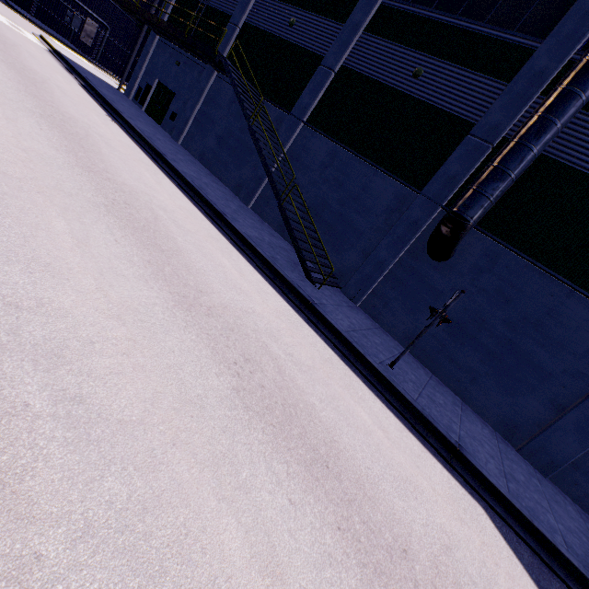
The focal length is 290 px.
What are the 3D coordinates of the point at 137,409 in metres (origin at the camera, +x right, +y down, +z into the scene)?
(-1.59, 1.16, 2.99)

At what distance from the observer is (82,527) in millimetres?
2035

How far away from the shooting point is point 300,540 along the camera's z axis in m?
2.92

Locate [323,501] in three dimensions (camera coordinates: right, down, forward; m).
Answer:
(0.34, 2.45, 3.49)

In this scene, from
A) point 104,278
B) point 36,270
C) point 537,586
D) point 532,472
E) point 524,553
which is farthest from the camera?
point 532,472

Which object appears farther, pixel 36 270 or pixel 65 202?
pixel 65 202

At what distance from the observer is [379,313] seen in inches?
475

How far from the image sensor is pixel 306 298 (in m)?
8.77

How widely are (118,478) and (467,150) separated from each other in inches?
516

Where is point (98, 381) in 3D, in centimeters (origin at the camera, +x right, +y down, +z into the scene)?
(-197, 88, 297)

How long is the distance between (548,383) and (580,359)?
3.69 ft

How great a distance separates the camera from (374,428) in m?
5.60

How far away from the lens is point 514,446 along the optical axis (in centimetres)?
957

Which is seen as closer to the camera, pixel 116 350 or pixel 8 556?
pixel 8 556

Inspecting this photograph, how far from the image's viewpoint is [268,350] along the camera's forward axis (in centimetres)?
553

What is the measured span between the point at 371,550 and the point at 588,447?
9393 millimetres

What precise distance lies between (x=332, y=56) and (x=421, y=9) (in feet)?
12.5

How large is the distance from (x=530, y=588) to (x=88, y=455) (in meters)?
6.63

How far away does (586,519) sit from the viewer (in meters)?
8.20

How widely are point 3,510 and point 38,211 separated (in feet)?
14.5

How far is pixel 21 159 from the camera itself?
5605 mm

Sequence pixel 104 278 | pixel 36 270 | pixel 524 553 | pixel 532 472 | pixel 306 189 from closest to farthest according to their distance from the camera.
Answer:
pixel 36 270 → pixel 104 278 → pixel 524 553 → pixel 532 472 → pixel 306 189

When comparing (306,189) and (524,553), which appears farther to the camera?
(306,189)
